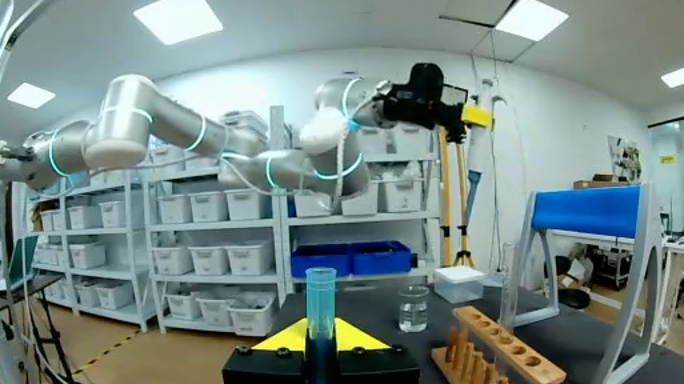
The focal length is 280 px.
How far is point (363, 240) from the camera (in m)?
2.52
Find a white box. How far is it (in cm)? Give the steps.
Pixel: (251, 258)
Edge pixels: (247, 242), (252, 275)
Size in pixels = √((252 − 247)² + (275 − 242)²) = 33 px
Real size ≈ 25.2 cm
Depth = focal length × real size ÷ size in pixels = 280 × 25.2 ÷ 33 = 213.8 cm
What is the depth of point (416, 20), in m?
1.92
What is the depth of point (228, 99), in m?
2.52
